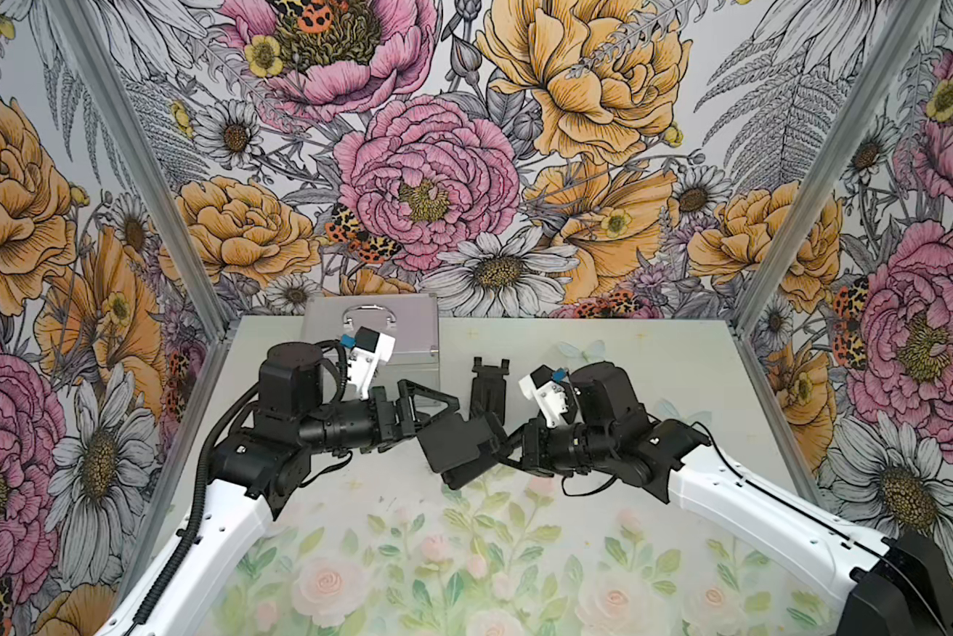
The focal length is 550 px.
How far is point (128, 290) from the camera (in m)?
0.94
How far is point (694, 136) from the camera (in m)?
0.95
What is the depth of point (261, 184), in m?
1.01
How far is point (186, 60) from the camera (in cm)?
85.2
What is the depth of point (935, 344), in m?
0.78
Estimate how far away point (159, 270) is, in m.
1.05
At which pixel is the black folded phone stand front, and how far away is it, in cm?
(489, 391), 102.9 cm
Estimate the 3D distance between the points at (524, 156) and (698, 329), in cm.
58.7
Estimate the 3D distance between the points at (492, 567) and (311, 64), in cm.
84.4
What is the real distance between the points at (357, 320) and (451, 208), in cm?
28.3
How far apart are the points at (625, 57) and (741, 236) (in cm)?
45.9
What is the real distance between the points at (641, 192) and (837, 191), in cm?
33.6
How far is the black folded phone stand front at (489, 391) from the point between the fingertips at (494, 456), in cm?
25.7
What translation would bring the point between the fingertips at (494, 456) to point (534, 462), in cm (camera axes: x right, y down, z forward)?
4.4, -0.8, -10.1
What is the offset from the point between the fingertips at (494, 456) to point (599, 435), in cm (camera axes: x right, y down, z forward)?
12.0, -4.3, -11.7
